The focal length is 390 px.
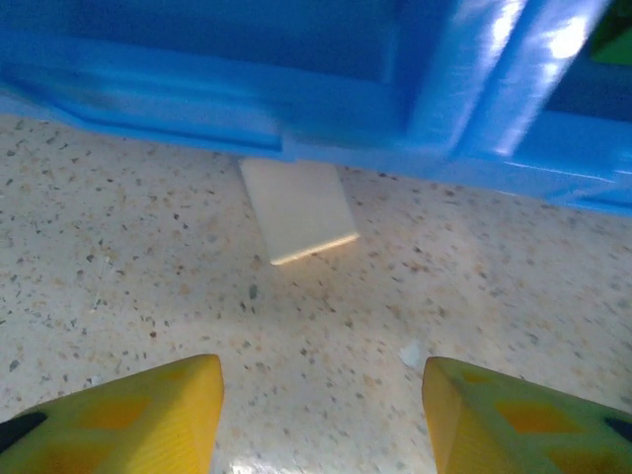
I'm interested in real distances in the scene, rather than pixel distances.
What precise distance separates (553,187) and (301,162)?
7.7 cm

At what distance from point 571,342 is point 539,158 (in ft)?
0.29

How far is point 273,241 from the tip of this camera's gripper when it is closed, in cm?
5.2

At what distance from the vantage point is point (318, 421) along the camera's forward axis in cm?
14.3

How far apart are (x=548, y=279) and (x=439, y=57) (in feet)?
0.36

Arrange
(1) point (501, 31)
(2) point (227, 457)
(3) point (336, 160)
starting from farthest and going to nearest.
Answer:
(2) point (227, 457) → (3) point (336, 160) → (1) point (501, 31)

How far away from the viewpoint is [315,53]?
0.15 metres

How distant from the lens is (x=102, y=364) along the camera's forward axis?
5.68 inches

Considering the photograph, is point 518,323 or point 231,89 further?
point 518,323

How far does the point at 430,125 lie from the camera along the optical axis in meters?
0.09

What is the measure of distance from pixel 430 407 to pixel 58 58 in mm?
123

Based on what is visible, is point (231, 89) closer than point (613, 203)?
Yes

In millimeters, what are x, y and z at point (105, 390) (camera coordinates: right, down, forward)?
(-39, 29, 71)

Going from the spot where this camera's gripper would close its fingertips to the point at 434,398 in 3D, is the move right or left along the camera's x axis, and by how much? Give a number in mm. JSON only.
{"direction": "right", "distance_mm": 25}

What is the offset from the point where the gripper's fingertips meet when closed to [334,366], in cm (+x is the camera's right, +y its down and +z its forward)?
(0.6, 1.5, 5.1)

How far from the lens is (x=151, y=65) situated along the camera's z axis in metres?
0.09

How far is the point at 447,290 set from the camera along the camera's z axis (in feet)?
0.48

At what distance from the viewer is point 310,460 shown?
14.2 centimetres

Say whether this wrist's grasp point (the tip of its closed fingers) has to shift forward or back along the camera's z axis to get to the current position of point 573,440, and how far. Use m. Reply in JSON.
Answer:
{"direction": "back", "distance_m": 0.037}

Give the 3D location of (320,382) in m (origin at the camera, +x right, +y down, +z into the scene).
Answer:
(0.002, 0.055, 0.143)

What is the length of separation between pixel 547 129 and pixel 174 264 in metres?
0.13

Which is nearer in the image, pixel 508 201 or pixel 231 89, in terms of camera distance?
pixel 231 89

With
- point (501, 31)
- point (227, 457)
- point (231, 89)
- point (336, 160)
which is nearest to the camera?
point (501, 31)

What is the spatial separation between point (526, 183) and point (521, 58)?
0.05 m

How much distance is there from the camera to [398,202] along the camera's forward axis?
5.80 inches

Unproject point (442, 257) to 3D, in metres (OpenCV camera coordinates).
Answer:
(0.048, 0.008, 0.146)

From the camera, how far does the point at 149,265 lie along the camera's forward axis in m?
0.15
